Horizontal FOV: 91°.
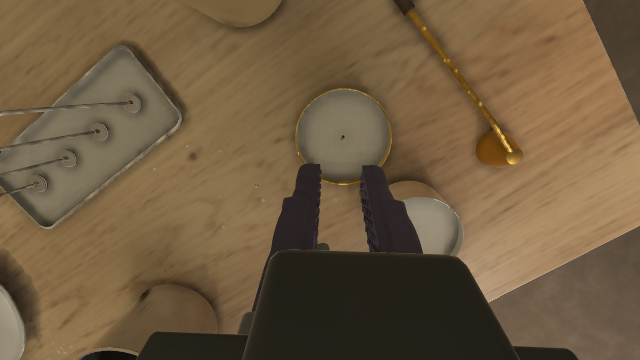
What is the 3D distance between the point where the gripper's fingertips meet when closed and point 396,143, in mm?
95

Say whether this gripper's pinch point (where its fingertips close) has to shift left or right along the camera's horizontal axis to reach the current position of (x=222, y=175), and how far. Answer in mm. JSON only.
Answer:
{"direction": "left", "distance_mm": 92}

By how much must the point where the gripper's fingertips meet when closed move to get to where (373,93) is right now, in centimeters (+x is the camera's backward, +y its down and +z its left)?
(-6.7, -6.4, -2.9)

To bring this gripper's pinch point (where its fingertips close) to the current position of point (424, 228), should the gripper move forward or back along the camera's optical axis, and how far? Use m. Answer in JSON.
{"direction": "forward", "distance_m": 0.061}

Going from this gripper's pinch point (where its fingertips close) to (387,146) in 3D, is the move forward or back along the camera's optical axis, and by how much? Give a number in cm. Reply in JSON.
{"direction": "forward", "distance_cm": 4.4}

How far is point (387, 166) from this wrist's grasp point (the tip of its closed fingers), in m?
0.094

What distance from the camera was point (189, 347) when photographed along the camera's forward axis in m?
0.058

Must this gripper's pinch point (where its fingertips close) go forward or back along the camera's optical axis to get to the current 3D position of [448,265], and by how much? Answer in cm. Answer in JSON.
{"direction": "back", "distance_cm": 12.1}

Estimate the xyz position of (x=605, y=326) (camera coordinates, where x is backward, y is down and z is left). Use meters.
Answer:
(-1.221, 0.569, -1.109)

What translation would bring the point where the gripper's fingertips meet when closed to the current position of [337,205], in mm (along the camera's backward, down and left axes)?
(-94, 22, -4)

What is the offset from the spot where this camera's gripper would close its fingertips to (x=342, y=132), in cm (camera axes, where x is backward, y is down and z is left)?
(-4.4, -3.1, -0.4)

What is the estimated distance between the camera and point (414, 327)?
3.7cm

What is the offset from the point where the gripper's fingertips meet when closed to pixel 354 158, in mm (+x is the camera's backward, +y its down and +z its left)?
(-49, -14, -13)

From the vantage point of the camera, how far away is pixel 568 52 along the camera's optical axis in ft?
0.726

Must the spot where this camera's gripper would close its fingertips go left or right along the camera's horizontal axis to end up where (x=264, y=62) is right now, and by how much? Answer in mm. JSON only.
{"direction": "left", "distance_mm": 52}

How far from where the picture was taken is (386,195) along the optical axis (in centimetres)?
13.3

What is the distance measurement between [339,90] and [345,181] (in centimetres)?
6.1

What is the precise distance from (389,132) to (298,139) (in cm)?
6.1

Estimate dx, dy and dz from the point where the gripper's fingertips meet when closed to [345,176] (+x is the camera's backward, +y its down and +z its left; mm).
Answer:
(-52, -2, -7)

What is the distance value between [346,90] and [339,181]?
6.1 cm
